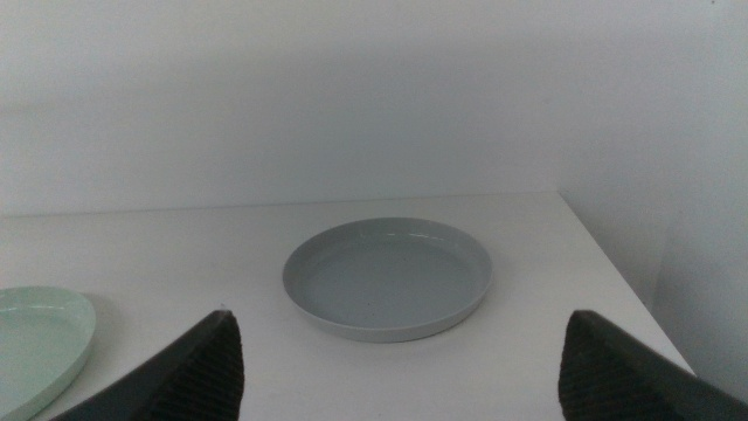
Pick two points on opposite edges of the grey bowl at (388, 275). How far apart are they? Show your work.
True size ≈ 18.2 cm
Edge pixels: (284, 280), (490, 280)
Size in the image = 490 - 284 = 206 px
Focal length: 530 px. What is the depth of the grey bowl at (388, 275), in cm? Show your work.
Distance from the camera = focal length × true size / size in the image = 530 × 18.2 / 206 = 46.8 cm
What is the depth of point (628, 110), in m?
0.608
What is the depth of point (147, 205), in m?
0.669
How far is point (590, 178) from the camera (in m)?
0.646
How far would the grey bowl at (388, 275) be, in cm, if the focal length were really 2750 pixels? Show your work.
Distance from the camera = focal length × true size / size in the image = 2750 × 18.2 / 206 = 243.0 cm
